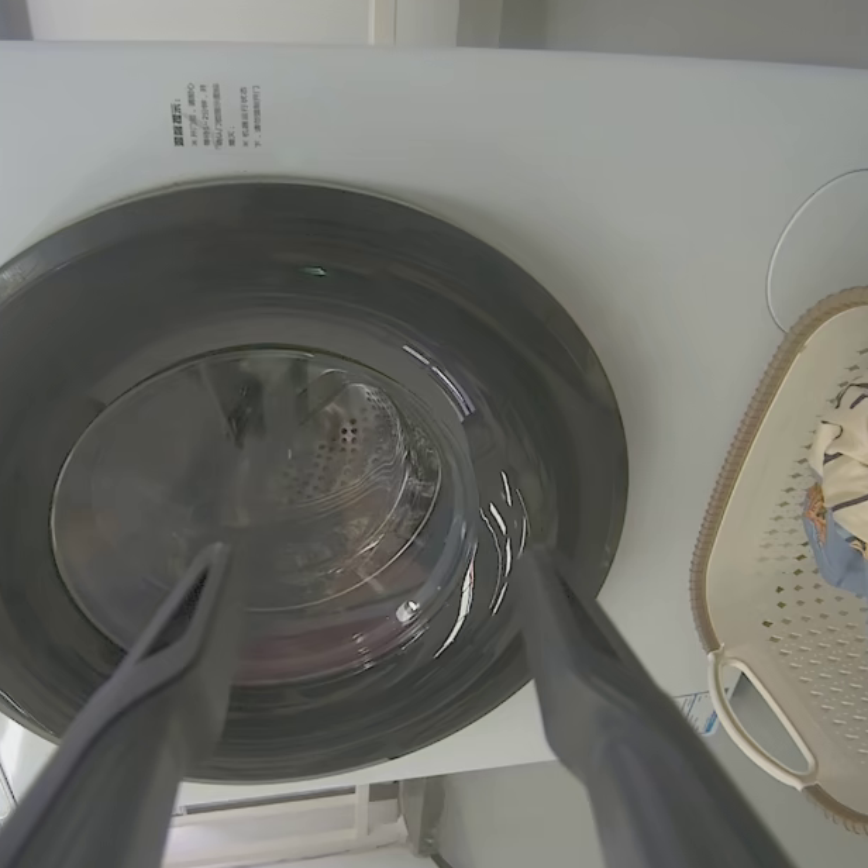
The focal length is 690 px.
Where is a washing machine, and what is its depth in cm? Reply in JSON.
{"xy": [9, 274], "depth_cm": 34.5}
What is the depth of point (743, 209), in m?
0.429
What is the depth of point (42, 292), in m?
0.352
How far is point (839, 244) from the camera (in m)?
0.450
